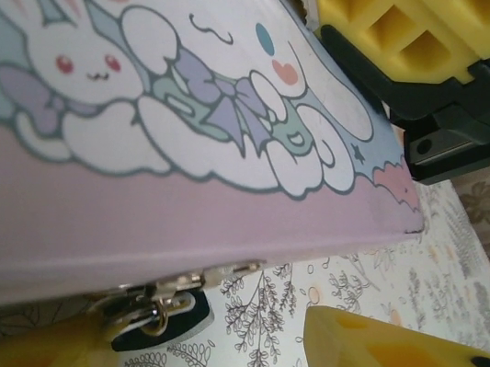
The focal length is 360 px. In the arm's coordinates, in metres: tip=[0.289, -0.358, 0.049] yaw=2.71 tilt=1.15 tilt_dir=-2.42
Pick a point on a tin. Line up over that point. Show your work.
Tin: pixel (186, 109)
Spot straight below the gripper: (144, 338)
Gap right in the image ≈ -0.043 m, ignoring height (the point only appears right of the landing spot because of the viewpoint)
Gap up in the image ≈ 0.017 m
Image right, in the arm's axes = (cos(yaw), sin(yaw)) = (cos(2.71), sin(2.71)) = (-0.908, 0.418)
Image up, in the arm's axes = (-sin(yaw), cos(yaw)) = (-0.418, -0.908)
Move = gap right * image right + gap up * image up = -0.043 * (-0.908, 0.418) + 0.017 * (-0.418, -0.908) = (0.032, -0.033) m
Goal = tip + move = (0.289, -0.358) + (0.032, -0.033) = (0.321, -0.391) m
Distance to move = sqrt(0.032^2 + (-0.033)^2) = 0.046 m
Already lined up (within 0.02 m)? 0.046 >= 0.02, so no
